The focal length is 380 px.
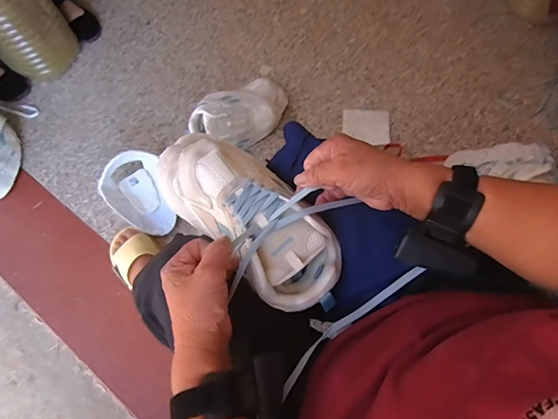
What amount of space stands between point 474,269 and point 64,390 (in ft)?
2.768

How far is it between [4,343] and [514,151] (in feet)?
3.734

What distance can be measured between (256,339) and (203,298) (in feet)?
0.306

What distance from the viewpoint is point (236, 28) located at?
45.68 inches

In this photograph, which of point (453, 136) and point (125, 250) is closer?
point (125, 250)

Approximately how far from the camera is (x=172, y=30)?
1171 millimetres

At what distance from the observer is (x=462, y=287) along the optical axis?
0.380m

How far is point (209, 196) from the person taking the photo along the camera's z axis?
438 millimetres

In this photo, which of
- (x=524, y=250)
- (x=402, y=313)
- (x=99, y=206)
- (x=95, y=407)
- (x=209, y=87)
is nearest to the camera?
(x=524, y=250)

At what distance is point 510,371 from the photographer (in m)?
0.231

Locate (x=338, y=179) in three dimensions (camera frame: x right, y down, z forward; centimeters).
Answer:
(5.6, -2.8, 35.8)

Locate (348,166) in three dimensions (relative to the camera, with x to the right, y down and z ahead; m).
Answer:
(0.064, -0.040, 0.353)

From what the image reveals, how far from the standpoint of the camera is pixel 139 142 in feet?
3.318

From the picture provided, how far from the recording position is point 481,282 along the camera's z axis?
1.205ft

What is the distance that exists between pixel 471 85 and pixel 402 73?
7.12 inches

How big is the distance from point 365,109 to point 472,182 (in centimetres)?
74.4

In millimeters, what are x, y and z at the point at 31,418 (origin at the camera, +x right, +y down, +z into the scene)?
(-528, 446, 818)

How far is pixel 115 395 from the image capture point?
798mm

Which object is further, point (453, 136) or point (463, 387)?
point (453, 136)

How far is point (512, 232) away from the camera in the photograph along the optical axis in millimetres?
314

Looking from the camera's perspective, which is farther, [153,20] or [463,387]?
[153,20]

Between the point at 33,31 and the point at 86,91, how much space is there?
18.3cm

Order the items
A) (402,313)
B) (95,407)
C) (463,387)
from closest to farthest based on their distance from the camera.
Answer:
(463,387) < (402,313) < (95,407)
